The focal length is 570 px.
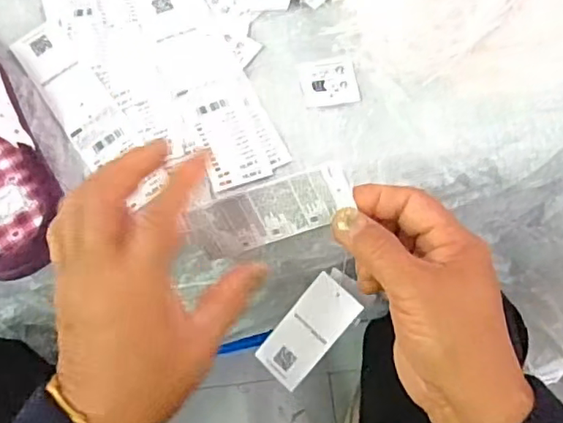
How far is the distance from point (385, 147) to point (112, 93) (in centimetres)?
21.3

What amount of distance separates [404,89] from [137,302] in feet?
0.868

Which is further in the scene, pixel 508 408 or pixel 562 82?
pixel 562 82

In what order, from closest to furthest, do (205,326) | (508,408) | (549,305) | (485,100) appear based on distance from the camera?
(508,408) → (205,326) → (485,100) → (549,305)

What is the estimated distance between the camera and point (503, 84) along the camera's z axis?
1.386 feet

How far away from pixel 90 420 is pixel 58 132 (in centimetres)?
23.8

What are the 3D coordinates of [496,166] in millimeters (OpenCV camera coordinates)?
(160, -33, 422)

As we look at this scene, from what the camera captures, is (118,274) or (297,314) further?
(297,314)

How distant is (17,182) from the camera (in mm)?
392

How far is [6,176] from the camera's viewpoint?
394mm

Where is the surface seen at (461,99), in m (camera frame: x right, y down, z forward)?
(0.134, -0.083, 0.423)

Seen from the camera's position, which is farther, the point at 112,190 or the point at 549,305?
the point at 549,305

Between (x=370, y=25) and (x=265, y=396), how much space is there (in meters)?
0.605

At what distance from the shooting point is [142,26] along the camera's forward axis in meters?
0.466

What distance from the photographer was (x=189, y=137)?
42.4 centimetres

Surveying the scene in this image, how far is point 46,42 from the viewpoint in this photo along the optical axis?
1.521 feet

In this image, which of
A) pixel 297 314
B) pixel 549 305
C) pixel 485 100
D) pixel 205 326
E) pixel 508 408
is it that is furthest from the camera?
pixel 549 305

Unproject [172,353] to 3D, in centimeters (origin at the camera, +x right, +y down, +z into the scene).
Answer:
(-5.5, 7.1, 28.5)

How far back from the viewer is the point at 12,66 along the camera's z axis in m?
0.458

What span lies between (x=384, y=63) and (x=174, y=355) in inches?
10.83

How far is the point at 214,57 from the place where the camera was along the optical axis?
1.490 ft

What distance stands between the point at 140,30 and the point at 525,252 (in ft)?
1.402

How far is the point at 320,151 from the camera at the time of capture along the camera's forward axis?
41.9 centimetres
